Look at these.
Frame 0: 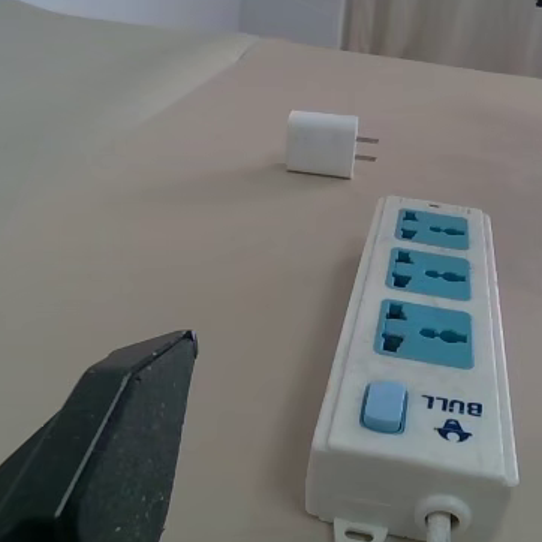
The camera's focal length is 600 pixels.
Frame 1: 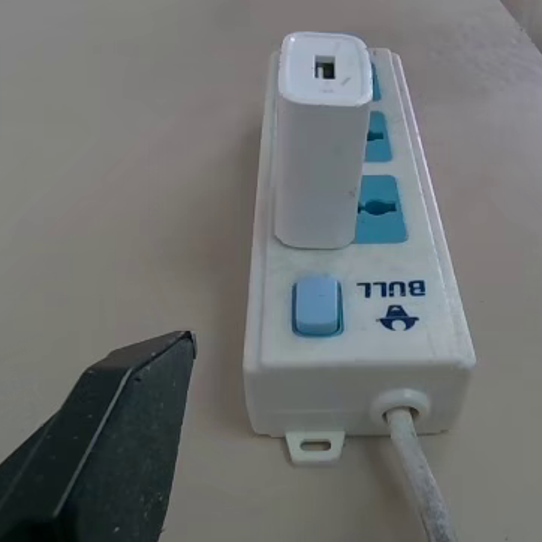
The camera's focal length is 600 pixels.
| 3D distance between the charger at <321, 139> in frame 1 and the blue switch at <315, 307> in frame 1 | 41 mm |
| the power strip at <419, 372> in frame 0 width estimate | 56 mm |
